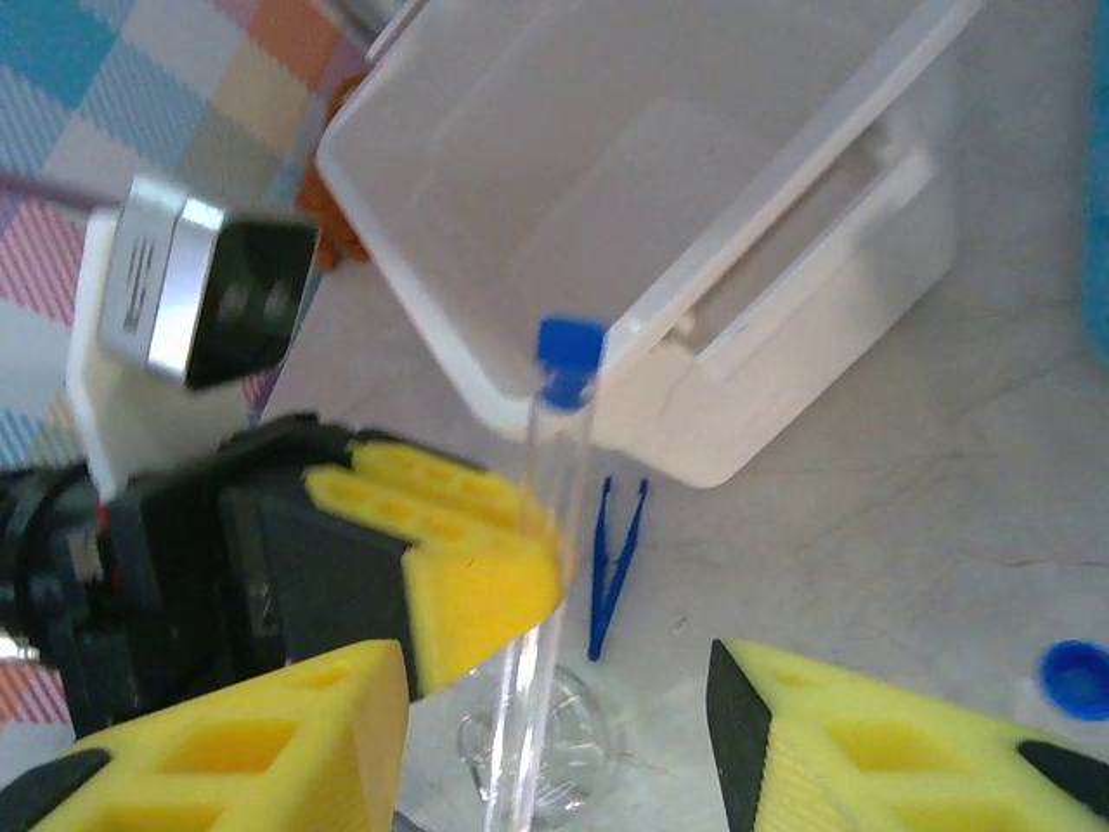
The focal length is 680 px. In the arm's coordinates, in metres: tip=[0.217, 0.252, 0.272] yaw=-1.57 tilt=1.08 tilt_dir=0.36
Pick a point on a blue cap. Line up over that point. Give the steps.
Blue cap: pixel (1071, 666)
Spot straight below the gripper: (908, 756)
Offset right in the image ≈ 0.061 m
Offset up in the image ≈ 0.009 m
Image right, in the arm's axes = (cos(yaw), sin(yaw)) = (cos(-1.57), sin(-1.57)) = (0.001, -1.000)
Image up, in the arm's axes = (-sin(yaw), cos(yaw)) = (1.000, 0.001)
Move = offset right × image right + offset up × image up = 0.061 × (0.001, -1.000) + 0.009 × (1.000, 0.001) = (0.009, -0.061) m
New position = tip + move = (0.217, 0.252) + (0.009, -0.061) = (0.226, 0.191) m
Distance to move = √(0.009² + (-0.061)²) = 0.062 m
Already lined up (within 0.02 m)? 0.062 ≥ 0.02, so no
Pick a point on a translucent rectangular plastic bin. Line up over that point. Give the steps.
Translucent rectangular plastic bin: pixel (714, 177)
Spot straight below the gripper: (908, 756)
Offset right in the image ≈ -0.032 m
Offset up in the image ≈ 0.353 m
Image right, in the arm's axes = (cos(yaw), sin(yaw)) = (cos(-1.57), sin(-1.57)) = (0.001, -1.000)
Image up, in the arm's axes = (-sin(yaw), cos(yaw)) = (1.000, 0.001)
Move = offset right × image right + offset up × image up = -0.032 × (0.001, -1.000) + 0.353 × (1.000, 0.001) = (0.353, 0.032) m
New position = tip + move = (0.217, 0.252) + (0.353, 0.032) = (0.570, 0.284) m
Distance to move = √(0.353² + 0.032²) = 0.354 m
Already lined up (within 0.02 m)? 0.354 ≥ 0.02, so no
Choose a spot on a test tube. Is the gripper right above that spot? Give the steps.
Test tube: pixel (572, 345)
Spot straight below the gripper: (908, 756)
Offset right in the image ≈ -0.010 m
Offset up in the image ≈ 0.072 m
Image right, in the arm's axes = (cos(yaw), sin(yaw)) = (cos(-1.57), sin(-1.57)) = (0.001, -1.000)
Image up, in the arm's axes = (-sin(yaw), cos(yaw)) = (1.000, 0.001)
Move = offset right × image right + offset up × image up = -0.010 × (0.001, -1.000) + 0.072 × (1.000, 0.001) = (0.072, 0.010) m
New position = tip + move = (0.217, 0.252) + (0.072, 0.010) = (0.289, 0.262) m
Distance to move = √(0.072² + 0.010²) = 0.073 m
Lined up (within 0.02 m)? 0.073 ≥ 0.02, so no
